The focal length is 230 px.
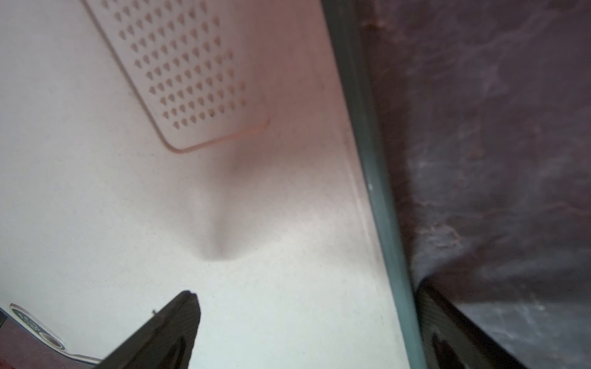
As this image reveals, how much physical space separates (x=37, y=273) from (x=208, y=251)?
0.546 feet

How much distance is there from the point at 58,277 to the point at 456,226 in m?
0.240

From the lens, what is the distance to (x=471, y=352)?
2.57 inches

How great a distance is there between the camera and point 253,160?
7.6 cm

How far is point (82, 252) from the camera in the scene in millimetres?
139

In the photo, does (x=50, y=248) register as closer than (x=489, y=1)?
No

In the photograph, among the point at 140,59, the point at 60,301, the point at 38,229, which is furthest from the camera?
the point at 60,301

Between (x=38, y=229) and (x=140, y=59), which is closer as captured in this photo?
(x=140, y=59)

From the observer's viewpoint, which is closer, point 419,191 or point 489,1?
point 489,1

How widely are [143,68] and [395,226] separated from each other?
0.292 ft

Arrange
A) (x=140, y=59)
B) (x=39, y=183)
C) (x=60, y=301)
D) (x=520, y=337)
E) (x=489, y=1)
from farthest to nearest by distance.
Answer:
(x=60, y=301)
(x=39, y=183)
(x=520, y=337)
(x=140, y=59)
(x=489, y=1)

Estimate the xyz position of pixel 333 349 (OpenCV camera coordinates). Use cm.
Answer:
(1.9, 7.5, 11.7)

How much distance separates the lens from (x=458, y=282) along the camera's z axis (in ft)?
0.278

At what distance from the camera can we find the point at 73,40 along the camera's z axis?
7.0 centimetres

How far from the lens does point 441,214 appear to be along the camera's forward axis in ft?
0.240

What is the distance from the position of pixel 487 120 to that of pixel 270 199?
6.6cm

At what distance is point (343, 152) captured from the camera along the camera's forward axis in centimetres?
6.7

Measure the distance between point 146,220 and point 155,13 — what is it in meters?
0.078

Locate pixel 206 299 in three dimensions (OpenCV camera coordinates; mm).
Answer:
(-47, 57, 129)

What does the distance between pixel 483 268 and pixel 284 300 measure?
7.9 centimetres

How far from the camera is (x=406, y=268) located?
83 millimetres

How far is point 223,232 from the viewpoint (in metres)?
0.098

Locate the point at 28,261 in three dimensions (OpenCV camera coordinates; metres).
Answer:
(-0.185, 0.050, 0.171)
